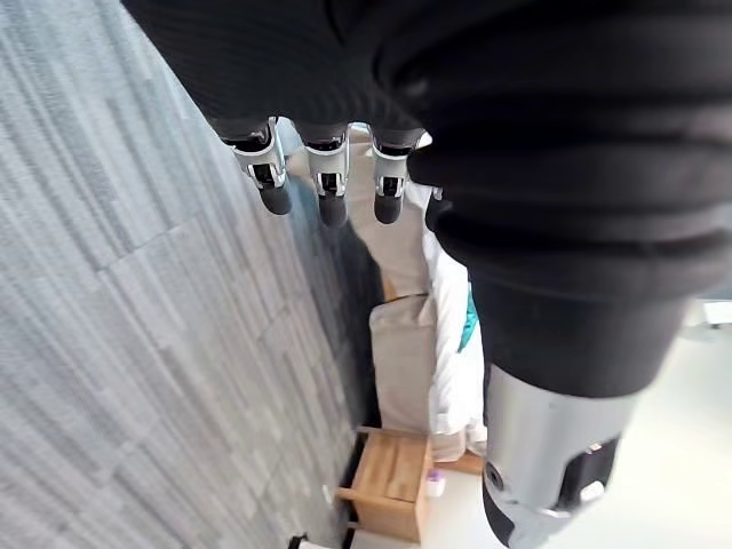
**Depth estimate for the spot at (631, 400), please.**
84 mm

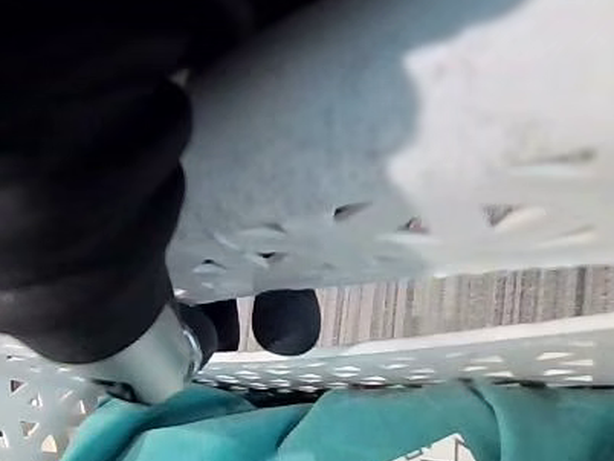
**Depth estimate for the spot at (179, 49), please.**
51 mm

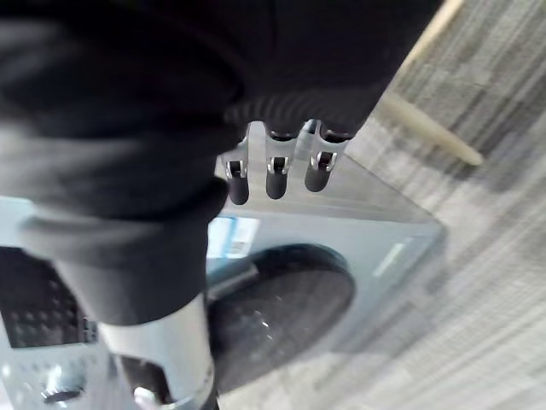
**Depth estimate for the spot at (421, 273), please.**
650 mm

